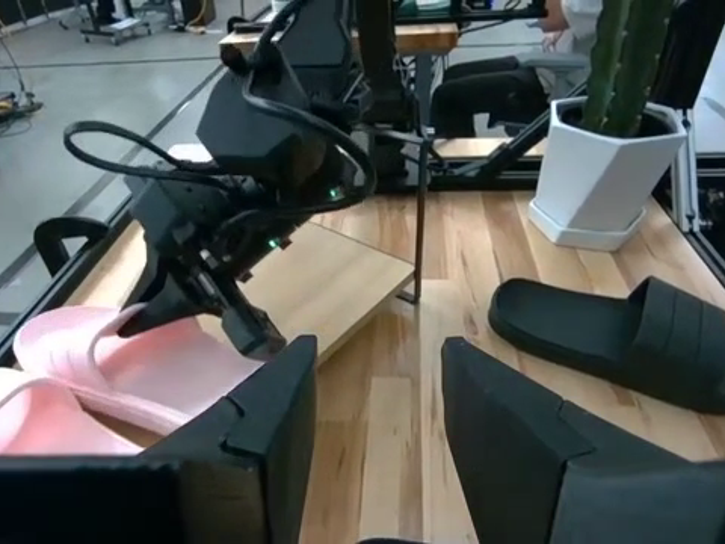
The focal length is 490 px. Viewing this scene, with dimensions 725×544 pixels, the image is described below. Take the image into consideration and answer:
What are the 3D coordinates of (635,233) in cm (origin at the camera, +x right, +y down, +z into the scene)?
(34.2, -4.8, 62.7)

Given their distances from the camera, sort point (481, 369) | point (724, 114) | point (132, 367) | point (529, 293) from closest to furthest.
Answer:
point (481, 369)
point (132, 367)
point (529, 293)
point (724, 114)

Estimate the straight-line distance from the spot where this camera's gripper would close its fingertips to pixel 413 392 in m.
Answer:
0.35

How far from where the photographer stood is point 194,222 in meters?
0.33

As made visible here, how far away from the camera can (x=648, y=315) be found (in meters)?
0.42

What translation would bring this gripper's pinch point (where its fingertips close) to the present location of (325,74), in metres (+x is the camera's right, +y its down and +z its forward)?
(-0.030, -0.149, 0.209)

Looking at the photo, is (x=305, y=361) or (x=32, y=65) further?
(x=32, y=65)

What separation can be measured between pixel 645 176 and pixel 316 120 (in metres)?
0.42

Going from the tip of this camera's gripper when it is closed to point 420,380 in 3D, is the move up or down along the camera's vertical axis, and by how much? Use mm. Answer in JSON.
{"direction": "down", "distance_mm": 80}

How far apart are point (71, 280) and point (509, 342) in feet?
1.67

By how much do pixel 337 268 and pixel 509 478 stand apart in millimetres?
452

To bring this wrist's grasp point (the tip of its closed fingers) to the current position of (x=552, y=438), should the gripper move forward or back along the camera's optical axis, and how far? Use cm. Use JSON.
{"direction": "back", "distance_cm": 4.6}

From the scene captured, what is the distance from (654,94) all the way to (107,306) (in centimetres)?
71.6

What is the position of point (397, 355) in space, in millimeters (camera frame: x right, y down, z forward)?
(34, 81, 477)

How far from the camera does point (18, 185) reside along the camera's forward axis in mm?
2903

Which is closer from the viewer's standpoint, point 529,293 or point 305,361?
point 305,361

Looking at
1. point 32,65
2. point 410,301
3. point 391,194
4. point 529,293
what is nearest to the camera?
point 529,293

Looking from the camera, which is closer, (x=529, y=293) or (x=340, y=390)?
(x=340, y=390)

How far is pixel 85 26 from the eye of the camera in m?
5.65

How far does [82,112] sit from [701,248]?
440.2cm

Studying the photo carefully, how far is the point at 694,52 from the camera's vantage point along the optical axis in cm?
59.6

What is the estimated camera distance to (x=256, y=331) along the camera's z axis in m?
0.34

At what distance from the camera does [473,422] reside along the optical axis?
0.278 feet

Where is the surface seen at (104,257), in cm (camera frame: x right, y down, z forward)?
(-34.2, -1.9, 63.3)

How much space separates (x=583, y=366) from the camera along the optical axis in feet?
1.46

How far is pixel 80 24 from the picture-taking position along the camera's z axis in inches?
225.10

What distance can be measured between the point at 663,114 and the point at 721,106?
3242 mm
